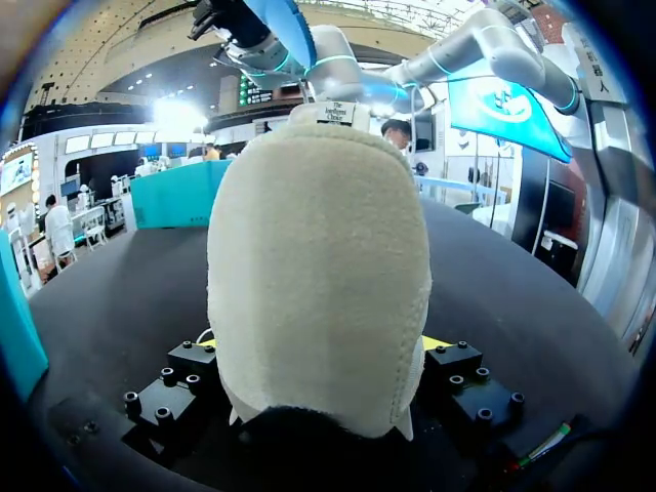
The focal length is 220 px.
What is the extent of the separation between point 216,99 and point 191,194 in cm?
685.9

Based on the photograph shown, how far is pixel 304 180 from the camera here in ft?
0.141

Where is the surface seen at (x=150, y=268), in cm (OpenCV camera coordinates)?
(-25.2, 2.4, 23.5)

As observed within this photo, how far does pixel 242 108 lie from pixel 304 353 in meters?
6.888

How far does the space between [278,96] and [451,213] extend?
6.308 m

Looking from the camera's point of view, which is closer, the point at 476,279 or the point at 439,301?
the point at 439,301

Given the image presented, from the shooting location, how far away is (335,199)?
4.3cm

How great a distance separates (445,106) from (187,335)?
582.0 centimetres

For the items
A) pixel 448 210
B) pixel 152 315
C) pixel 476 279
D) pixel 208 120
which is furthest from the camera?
pixel 208 120

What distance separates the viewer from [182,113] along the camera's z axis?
4456mm

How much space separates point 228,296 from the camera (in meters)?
0.047

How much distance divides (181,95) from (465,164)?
7848mm

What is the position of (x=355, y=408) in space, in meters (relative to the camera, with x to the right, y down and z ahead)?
(0.007, 0.040, 0.044)

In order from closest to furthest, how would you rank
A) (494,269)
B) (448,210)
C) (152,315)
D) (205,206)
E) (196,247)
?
(152,315) → (494,269) → (196,247) → (205,206) → (448,210)

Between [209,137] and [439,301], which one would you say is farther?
[209,137]

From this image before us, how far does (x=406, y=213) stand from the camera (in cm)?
4.6

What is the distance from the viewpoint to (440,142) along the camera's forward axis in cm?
427.3

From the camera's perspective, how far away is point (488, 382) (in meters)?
0.048

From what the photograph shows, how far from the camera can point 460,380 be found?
5.2 centimetres

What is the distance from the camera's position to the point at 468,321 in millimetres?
153

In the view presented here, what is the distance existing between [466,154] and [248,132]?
564.3 centimetres

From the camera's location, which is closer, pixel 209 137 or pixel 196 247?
pixel 196 247

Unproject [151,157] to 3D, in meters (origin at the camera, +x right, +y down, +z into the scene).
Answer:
(-4.761, -2.554, 4.037)
